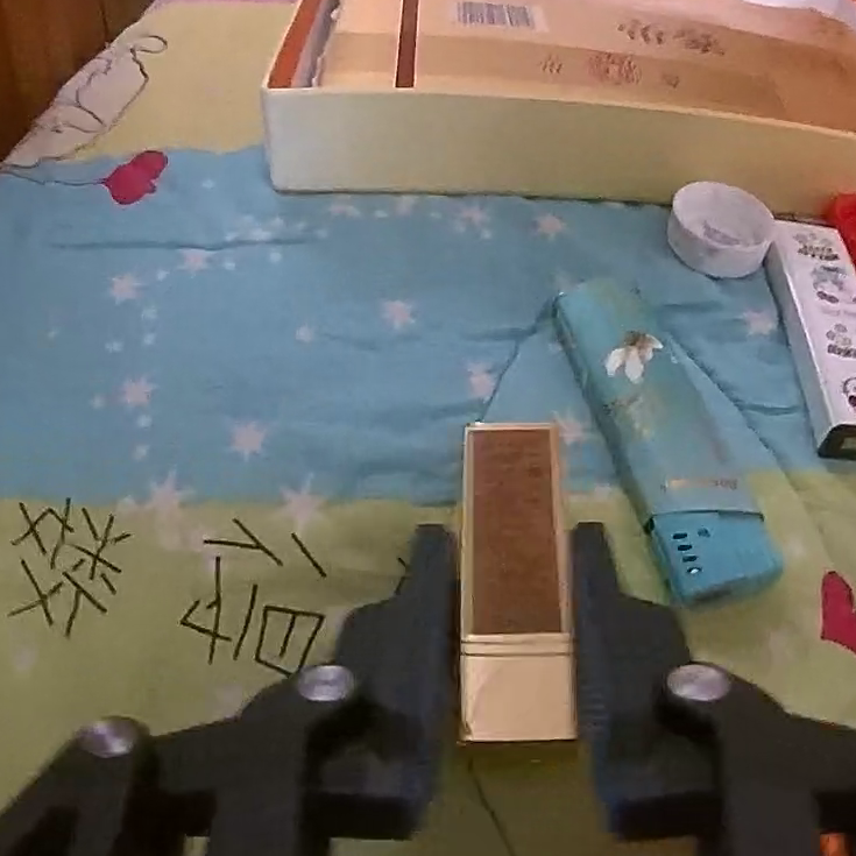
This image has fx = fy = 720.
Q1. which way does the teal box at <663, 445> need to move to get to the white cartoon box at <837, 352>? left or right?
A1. Right.

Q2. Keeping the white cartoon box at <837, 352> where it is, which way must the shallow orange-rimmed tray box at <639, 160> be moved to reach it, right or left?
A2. Right.

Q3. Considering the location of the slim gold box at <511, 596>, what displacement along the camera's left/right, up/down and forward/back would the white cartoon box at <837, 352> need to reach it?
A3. Left by 8.0 cm, down by 3.9 cm, back by 5.8 cm.

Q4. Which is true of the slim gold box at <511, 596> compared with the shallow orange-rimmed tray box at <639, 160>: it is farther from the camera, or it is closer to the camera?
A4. Closer.

